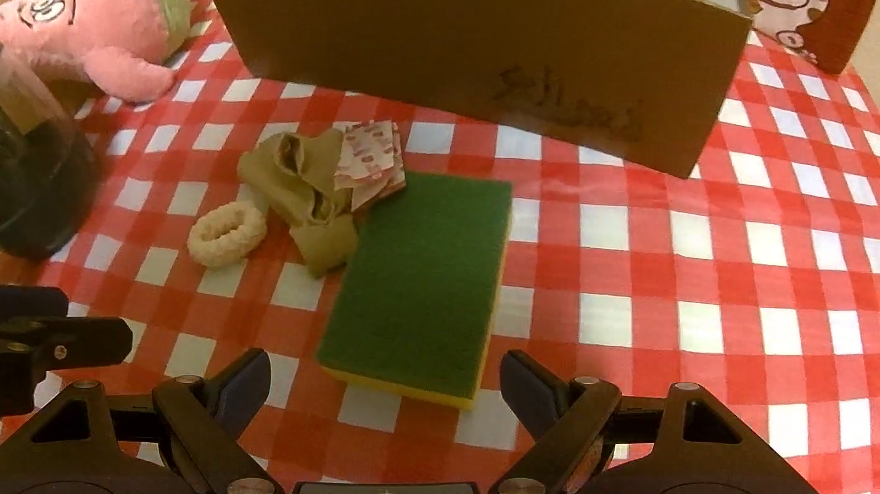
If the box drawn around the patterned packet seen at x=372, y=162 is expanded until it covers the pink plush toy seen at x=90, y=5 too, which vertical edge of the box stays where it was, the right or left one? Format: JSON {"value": "right"}
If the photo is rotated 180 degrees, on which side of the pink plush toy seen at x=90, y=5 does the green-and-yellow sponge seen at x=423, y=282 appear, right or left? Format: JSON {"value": "left"}
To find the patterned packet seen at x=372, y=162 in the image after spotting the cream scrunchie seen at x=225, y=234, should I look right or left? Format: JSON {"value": "right"}
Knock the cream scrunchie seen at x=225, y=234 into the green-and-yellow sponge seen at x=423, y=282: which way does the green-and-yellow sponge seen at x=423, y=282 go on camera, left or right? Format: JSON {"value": "right"}
